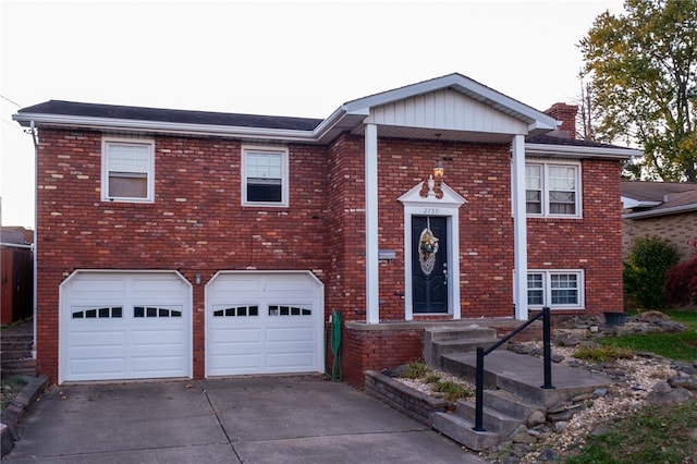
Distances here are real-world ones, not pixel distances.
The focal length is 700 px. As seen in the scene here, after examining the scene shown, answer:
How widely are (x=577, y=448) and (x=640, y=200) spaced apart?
17149 mm

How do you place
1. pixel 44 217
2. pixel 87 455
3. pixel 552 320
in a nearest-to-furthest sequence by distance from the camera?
pixel 87 455 → pixel 44 217 → pixel 552 320

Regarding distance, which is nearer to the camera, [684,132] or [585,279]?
[585,279]

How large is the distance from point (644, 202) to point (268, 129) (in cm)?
1437

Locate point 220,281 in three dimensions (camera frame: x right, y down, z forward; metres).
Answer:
(-2.46, 0.95, 13.41)

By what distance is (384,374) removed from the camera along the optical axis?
11344mm

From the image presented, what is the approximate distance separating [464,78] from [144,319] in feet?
24.0

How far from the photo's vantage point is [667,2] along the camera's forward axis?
26.9 metres

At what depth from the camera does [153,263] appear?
1288 centimetres

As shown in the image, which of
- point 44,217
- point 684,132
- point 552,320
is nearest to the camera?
point 44,217

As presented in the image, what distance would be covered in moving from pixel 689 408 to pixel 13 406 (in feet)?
27.4

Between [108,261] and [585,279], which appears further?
[585,279]

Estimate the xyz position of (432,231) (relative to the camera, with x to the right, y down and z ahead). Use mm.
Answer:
(1606, -10, 13273)

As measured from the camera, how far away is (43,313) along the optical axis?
12.3 meters

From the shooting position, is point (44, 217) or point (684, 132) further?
point (684, 132)

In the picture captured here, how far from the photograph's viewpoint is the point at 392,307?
12680 mm

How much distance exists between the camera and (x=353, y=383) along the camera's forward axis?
1222 cm

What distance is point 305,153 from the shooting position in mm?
13773

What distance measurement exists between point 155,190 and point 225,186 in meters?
1.31

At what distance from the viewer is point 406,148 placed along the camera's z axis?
13.1 m

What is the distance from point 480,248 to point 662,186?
616 inches

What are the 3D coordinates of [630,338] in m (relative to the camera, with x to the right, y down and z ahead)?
(5.22, 1.97, 12.94)

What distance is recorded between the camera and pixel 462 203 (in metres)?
13.3
